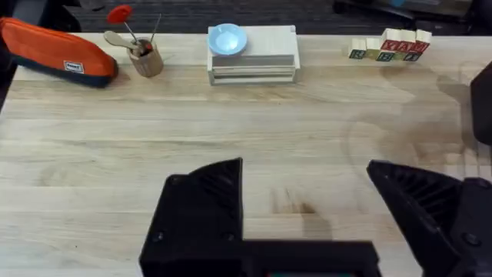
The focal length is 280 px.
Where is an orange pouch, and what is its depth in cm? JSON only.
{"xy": [58, 53], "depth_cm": 55.1}
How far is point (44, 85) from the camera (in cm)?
60.3
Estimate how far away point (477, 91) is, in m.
0.534
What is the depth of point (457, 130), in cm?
56.2
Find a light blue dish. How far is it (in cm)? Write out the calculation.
Location: (227, 38)
Opposite edges: (207, 39), (247, 39)
Apparent span = 247 - 207 = 40 px
Physical span ≈ 7.9 cm
Depth = focal length × physical span / apparent span = 280 × 7.9 / 40 = 55.3 cm
